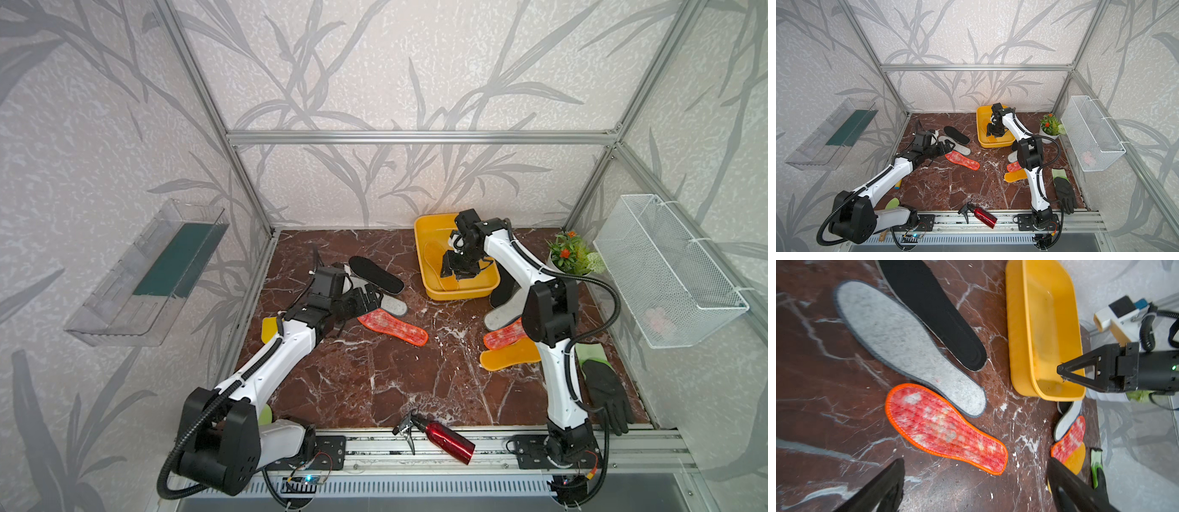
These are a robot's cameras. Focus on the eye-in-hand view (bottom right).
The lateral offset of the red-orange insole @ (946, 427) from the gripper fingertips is 48 mm left.
